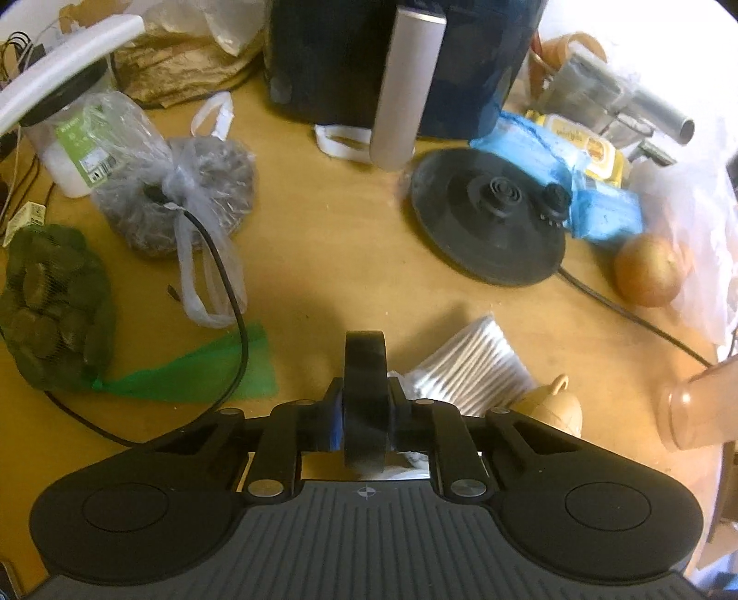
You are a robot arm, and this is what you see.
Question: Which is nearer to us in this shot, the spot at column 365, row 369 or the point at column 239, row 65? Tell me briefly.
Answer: Closer: the spot at column 365, row 369

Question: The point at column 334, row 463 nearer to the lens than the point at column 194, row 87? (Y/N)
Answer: Y.

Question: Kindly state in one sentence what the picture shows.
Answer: The picture shows a black gripper above a cluttered wooden surface holding bags, packaging, cables and a dark appliance.

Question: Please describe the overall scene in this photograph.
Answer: A black gripper extends over a wooden surface cluttered with household items. On the left are a tied plastic bag, a green net bag of small brownish items and a dark cable, while a round black base with a cord lies towards the upper right. Blue packaging, a round brownish-orange item and a clear plastic bag are also visible on the right.

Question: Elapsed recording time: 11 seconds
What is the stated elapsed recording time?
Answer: 11 seconds

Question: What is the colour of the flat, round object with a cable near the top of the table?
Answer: The flat, round object is black.

